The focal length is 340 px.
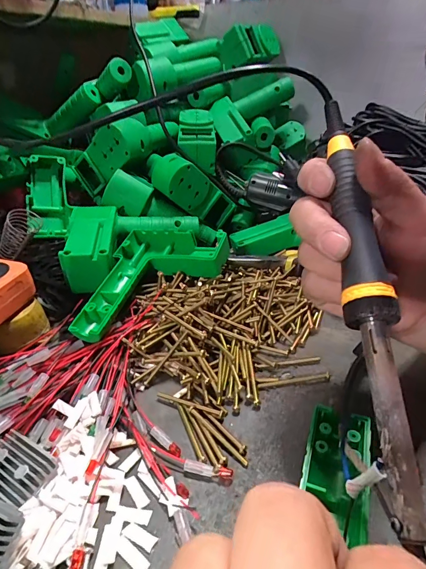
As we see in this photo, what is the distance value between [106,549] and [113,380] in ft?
0.40

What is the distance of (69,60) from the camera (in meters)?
0.59

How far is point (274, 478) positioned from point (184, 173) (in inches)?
13.05

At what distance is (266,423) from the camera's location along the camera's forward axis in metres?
0.25

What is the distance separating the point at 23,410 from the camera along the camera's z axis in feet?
0.81

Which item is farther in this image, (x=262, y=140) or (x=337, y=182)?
(x=262, y=140)

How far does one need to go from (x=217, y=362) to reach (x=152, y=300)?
9.3 cm

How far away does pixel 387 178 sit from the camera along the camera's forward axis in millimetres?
174

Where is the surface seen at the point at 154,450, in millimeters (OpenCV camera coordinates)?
(-40, 111, 230)

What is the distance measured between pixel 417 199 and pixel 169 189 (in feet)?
0.96

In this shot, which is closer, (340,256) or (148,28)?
(340,256)

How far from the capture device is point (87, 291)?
0.36m

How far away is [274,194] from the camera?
484 millimetres

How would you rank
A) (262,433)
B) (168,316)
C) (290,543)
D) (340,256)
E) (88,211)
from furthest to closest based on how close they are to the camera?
(88,211), (168,316), (262,433), (340,256), (290,543)

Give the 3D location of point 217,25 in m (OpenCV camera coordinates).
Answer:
(0.009, -0.490, 0.649)

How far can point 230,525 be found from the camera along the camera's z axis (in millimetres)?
196

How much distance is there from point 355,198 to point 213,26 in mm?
641

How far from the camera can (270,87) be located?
1.856 feet

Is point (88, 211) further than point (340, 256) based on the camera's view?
Yes

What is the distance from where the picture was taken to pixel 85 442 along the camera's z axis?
0.762ft

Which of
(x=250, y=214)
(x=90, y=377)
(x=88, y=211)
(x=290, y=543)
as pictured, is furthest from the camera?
(x=250, y=214)

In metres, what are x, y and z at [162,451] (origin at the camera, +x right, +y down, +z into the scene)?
(-0.034, 0.112, 0.231)

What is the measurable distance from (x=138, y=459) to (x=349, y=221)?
0.20 metres
